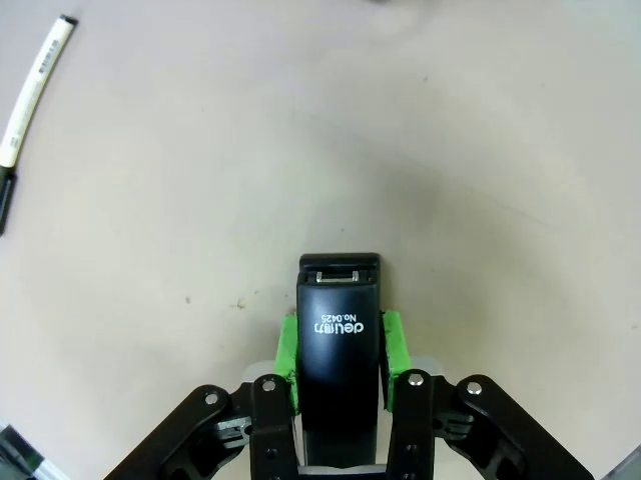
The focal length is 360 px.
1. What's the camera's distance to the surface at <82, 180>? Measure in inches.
The depth of the surface at <82, 180> is 5.9 inches.
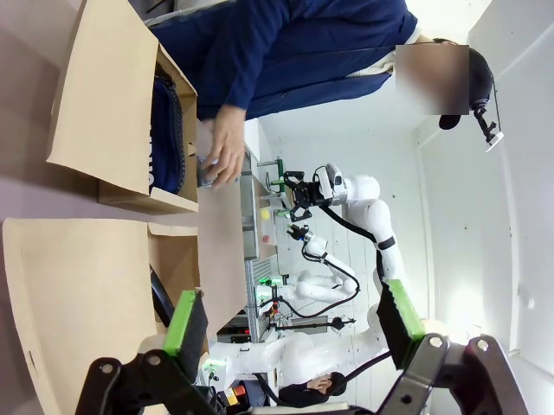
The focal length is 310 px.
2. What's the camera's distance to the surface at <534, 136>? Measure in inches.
The depth of the surface at <534, 136> is 57.1 inches.
